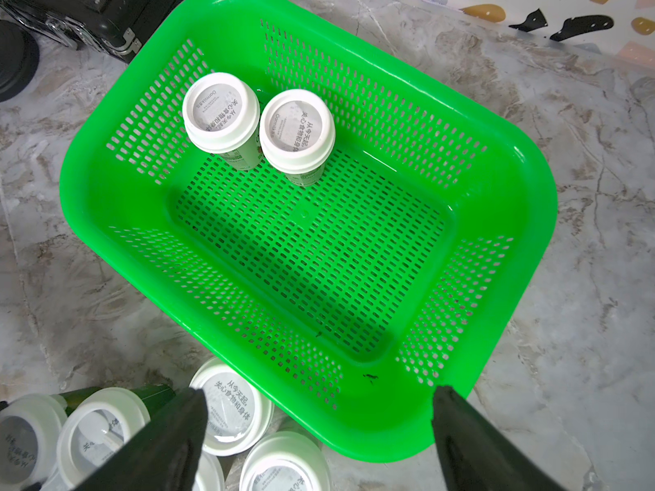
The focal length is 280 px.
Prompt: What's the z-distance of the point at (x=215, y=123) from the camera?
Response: Around 254 mm.

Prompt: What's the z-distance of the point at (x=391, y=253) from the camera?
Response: Around 303 mm.

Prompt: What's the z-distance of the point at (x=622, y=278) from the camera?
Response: Around 295 mm.

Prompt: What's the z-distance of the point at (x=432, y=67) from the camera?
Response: Around 344 mm.

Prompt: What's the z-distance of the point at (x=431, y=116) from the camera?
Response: Around 244 mm.

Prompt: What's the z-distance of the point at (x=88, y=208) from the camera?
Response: Around 232 mm.

